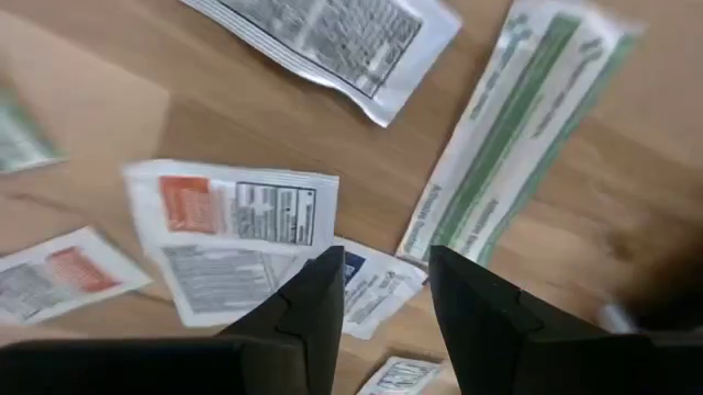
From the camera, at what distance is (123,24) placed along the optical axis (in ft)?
0.28

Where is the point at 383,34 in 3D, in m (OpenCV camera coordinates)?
(0.006, -0.040, 0.086)

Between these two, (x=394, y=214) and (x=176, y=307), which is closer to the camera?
(x=394, y=214)

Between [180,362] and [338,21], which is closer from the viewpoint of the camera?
[180,362]

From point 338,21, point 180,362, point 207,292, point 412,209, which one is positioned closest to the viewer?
point 180,362

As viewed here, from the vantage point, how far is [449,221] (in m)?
0.12

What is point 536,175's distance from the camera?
112 millimetres

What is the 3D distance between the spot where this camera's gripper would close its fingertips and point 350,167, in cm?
3.0

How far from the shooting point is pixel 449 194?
0.382 ft

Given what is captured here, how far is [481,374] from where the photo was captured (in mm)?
72

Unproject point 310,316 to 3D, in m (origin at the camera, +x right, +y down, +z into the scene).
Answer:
(-0.008, 0.021, 0.064)

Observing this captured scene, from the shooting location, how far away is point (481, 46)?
89 mm

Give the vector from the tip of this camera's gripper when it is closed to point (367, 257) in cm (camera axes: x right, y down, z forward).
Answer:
(-0.7, 0.4, 2.3)

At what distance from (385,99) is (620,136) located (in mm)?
71

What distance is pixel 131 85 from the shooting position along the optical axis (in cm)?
9.3

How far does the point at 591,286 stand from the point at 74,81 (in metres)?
0.19

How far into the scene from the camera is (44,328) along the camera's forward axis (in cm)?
15.7

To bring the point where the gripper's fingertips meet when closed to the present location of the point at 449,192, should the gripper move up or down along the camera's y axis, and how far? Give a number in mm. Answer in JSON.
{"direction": "up", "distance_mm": 20}

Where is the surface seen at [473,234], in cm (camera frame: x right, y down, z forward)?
(4.1, 1.3, 12.6)

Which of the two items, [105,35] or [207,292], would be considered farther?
[207,292]

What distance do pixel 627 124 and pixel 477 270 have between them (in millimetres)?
65

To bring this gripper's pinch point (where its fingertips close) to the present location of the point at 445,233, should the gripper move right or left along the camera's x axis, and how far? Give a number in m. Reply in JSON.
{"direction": "right", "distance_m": 0.021}

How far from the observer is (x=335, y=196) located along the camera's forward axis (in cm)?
11.5

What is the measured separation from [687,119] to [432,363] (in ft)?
0.47

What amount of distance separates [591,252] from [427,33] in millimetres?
105

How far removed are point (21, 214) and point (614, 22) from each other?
0.18 m

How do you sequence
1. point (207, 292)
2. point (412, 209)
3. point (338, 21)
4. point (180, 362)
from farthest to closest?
point (207, 292) > point (412, 209) > point (338, 21) > point (180, 362)
